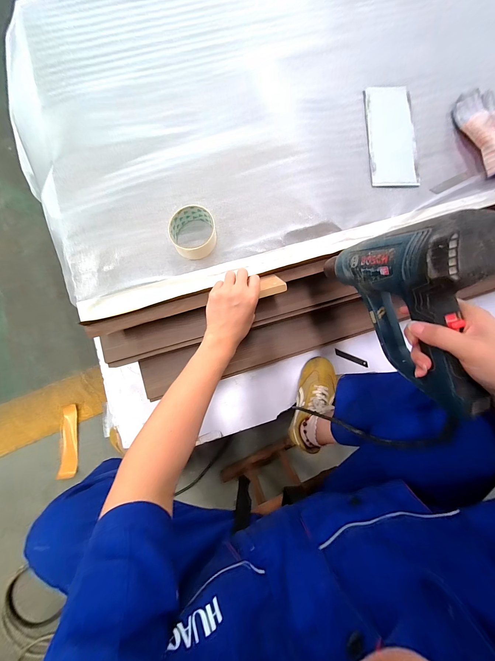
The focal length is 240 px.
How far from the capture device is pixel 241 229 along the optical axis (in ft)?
1.515

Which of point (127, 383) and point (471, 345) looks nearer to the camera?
point (471, 345)

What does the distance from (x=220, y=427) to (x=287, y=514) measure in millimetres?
359

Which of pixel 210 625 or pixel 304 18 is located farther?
pixel 304 18

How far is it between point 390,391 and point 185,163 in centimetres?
56.5

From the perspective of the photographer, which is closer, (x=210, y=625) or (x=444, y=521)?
(x=210, y=625)

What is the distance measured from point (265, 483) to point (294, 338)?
0.474 meters

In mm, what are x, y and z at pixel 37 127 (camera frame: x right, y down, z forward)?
(-434, -419, 497)

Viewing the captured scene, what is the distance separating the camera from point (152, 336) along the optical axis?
1.723 feet

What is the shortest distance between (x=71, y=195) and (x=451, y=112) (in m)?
0.814

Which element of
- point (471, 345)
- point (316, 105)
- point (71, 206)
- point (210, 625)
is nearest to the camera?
point (210, 625)

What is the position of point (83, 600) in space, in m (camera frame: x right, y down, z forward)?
(-0.122, 0.201, 0.179)

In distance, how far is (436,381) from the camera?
0.875 feet

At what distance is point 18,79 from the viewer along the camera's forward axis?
20.89 inches

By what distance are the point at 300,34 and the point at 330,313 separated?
0.631 m

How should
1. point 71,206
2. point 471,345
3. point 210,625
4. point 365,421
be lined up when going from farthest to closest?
1. point 71,206
2. point 365,421
3. point 471,345
4. point 210,625

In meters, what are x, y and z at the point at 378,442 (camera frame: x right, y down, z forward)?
(0.197, 0.167, 0.360)

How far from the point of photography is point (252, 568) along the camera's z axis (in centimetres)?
23.9

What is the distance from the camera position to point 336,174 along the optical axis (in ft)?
1.579

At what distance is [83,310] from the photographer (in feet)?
1.392

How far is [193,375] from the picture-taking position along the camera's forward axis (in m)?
0.327

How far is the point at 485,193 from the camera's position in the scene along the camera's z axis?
48.2 cm

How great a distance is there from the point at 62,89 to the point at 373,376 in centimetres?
87.3
